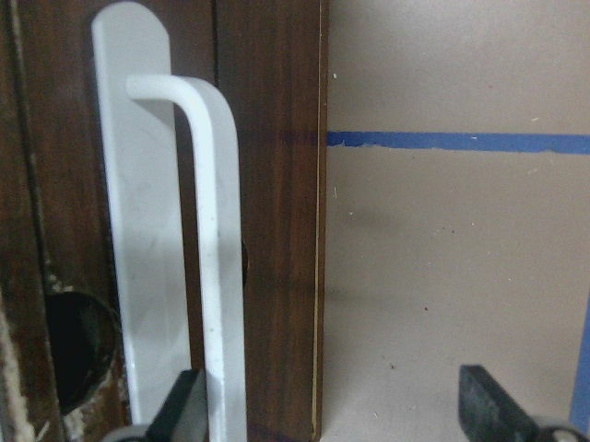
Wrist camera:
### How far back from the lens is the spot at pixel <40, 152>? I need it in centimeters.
roughly 11.3 cm

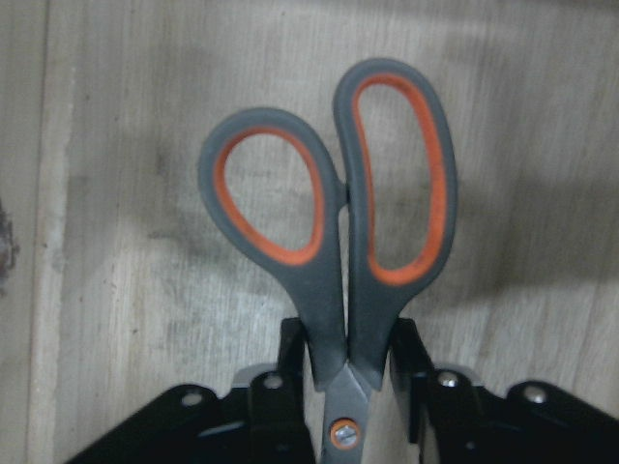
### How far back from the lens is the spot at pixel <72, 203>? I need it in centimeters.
roughly 15.7 cm

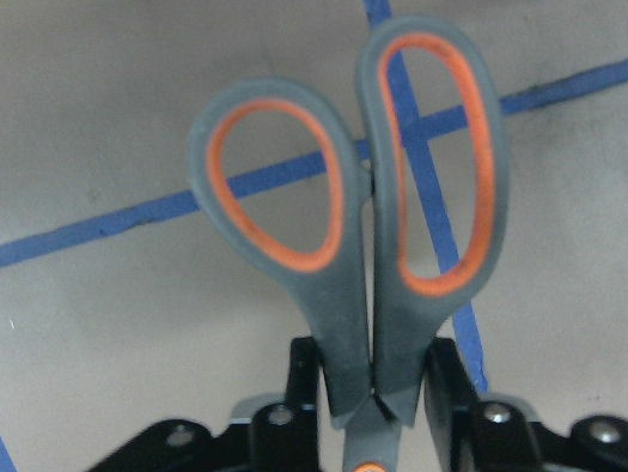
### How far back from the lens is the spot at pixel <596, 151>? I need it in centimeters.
roughly 23.8 cm

